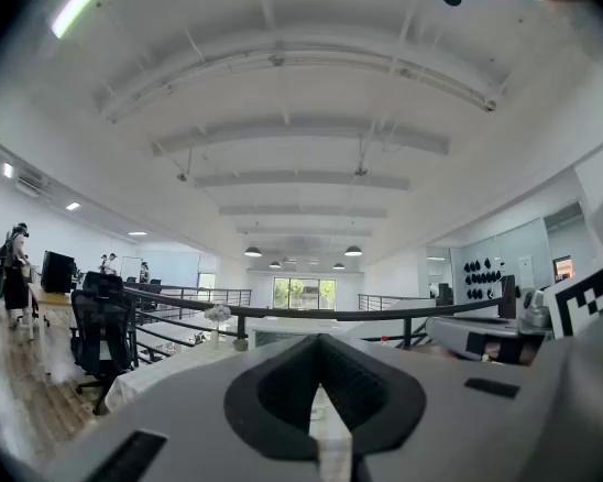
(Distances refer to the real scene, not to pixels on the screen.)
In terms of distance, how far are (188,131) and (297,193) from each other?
290.1cm

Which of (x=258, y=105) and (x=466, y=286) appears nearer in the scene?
(x=258, y=105)

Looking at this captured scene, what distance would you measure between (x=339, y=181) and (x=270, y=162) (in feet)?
5.33

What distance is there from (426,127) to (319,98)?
5.803ft

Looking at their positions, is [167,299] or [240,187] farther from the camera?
[240,187]

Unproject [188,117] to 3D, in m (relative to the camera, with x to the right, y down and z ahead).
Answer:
(-1.873, -2.042, 2.116)

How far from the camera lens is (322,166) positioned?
3.50m

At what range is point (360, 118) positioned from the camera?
218.2 centimetres

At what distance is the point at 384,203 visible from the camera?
449.6 centimetres

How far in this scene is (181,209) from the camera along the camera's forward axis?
3893 millimetres

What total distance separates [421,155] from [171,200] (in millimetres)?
5685

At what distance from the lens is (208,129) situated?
7.969ft

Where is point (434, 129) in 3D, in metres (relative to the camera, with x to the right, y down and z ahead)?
(2.140, -1.895, 1.972)

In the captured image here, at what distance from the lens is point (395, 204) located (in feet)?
14.63

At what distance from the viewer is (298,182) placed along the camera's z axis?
3804 millimetres

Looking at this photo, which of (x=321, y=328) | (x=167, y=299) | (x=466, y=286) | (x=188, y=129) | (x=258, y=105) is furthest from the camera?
(x=466, y=286)

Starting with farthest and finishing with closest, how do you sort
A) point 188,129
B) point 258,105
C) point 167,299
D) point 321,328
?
1. point 188,129
2. point 258,105
3. point 167,299
4. point 321,328

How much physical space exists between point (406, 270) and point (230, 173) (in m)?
5.28

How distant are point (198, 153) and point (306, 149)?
2.27 meters

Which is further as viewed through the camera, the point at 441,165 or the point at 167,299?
the point at 441,165

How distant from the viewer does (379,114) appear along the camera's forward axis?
6.754ft

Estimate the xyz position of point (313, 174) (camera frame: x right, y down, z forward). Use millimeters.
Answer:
(260, -1582, 3782)

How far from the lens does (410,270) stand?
384.9cm
